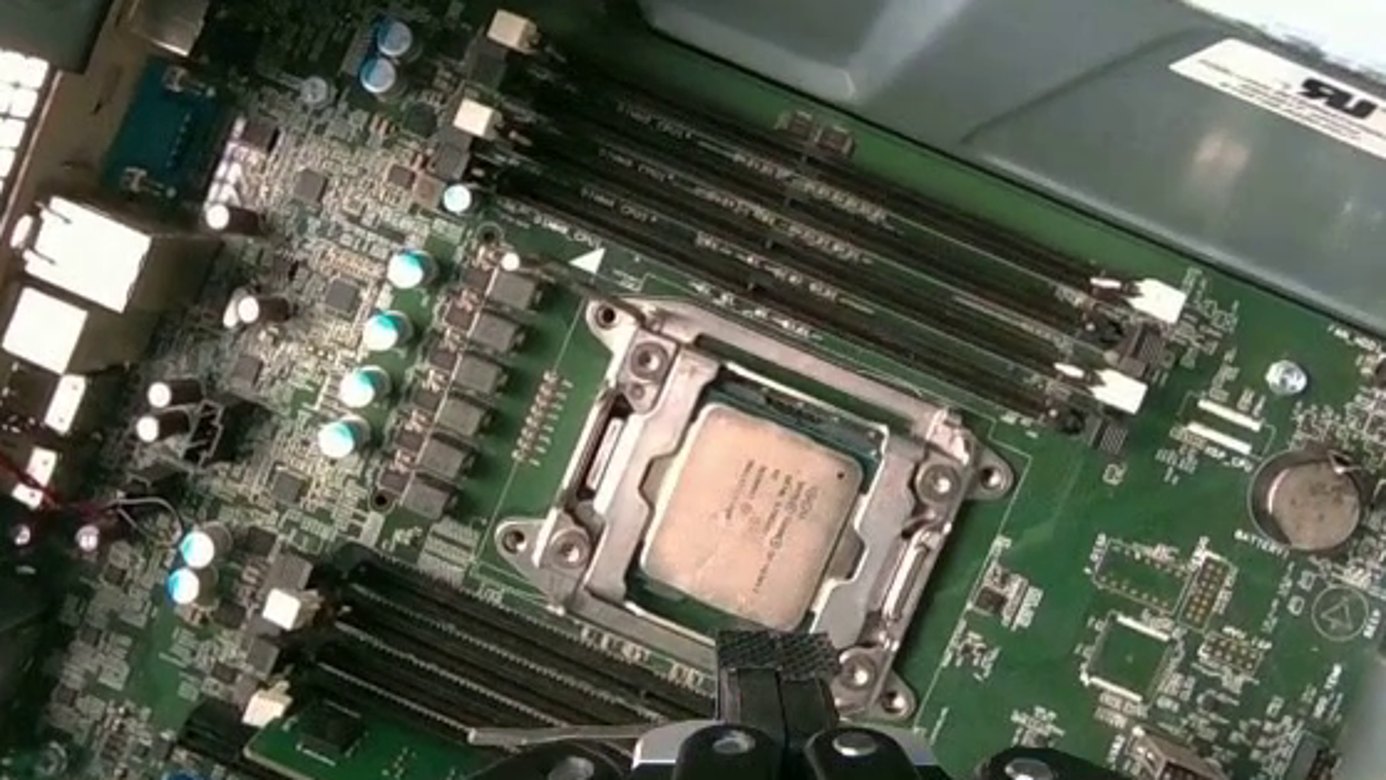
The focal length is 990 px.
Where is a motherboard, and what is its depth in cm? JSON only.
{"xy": [592, 351], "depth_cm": 22.4}
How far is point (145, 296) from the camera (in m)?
0.205
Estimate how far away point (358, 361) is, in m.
0.226
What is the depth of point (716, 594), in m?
0.216
